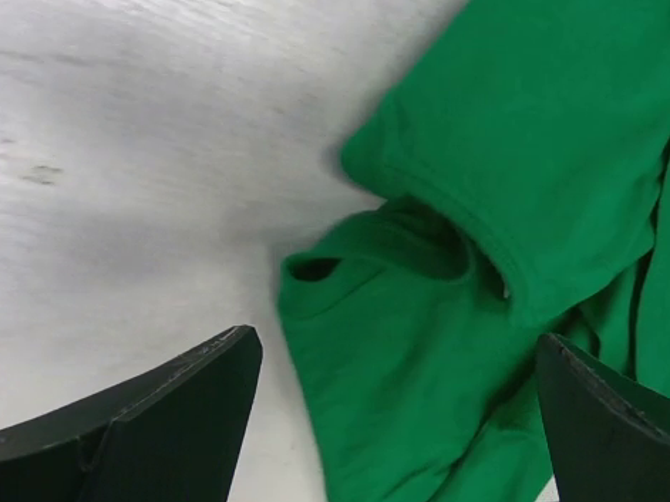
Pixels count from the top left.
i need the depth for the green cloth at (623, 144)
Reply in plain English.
The depth of the green cloth at (623, 144) is 0.234 m.
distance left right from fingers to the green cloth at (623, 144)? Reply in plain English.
Compared with the fingertips, the green cloth at (623, 144) sits off to the side by 0.091 m to the right.
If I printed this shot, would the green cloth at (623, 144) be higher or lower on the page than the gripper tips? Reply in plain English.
The green cloth at (623, 144) is higher in the shot.
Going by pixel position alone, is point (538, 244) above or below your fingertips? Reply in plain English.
In the image, point (538, 244) is above the fingertips.
